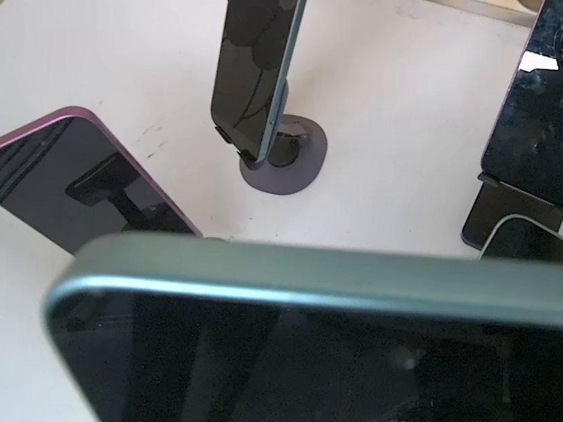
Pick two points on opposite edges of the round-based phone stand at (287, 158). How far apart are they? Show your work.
Actual size ~ 8.4 cm
Edge pixels: (257, 189), (319, 126)
Size in pixels = sqrt((319 - 257)**2 + (189 - 126)**2) = 88 px
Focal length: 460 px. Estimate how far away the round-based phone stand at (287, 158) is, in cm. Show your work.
Distance from the camera = focal length * actual size / size in pixels = 460 * 8.4 / 88 = 43.9 cm
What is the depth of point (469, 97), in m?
0.45
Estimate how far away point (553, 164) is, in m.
0.32
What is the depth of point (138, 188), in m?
0.28
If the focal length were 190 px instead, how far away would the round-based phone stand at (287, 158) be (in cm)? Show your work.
Distance from the camera = focal length * actual size / size in pixels = 190 * 8.4 / 88 = 18.1 cm
